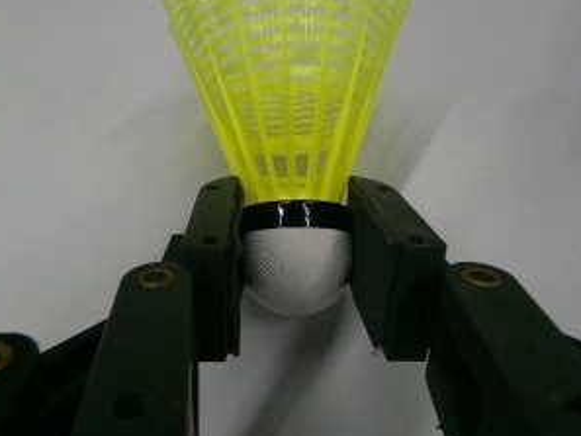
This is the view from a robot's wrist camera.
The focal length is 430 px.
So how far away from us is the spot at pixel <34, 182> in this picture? 124 millimetres
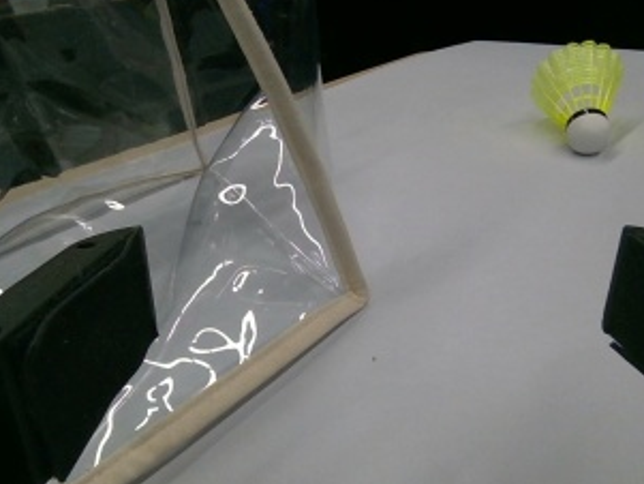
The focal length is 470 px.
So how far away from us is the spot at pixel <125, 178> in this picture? 368 millimetres
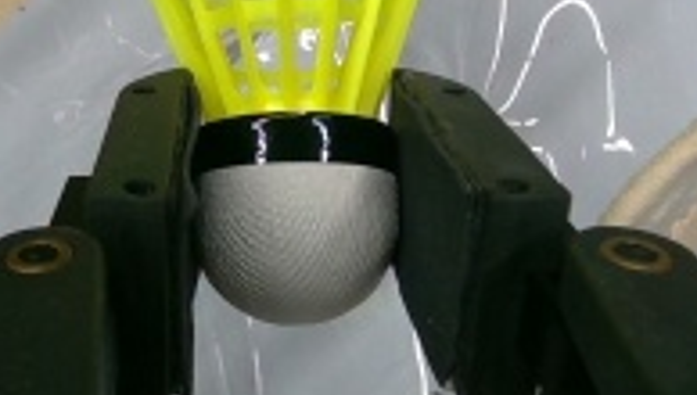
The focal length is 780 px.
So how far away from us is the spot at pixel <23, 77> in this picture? 321 millimetres
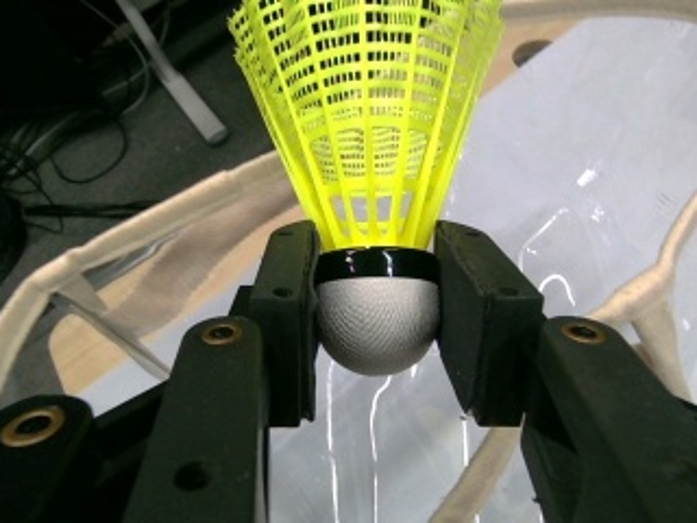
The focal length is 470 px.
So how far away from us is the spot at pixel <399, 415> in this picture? 315 millimetres
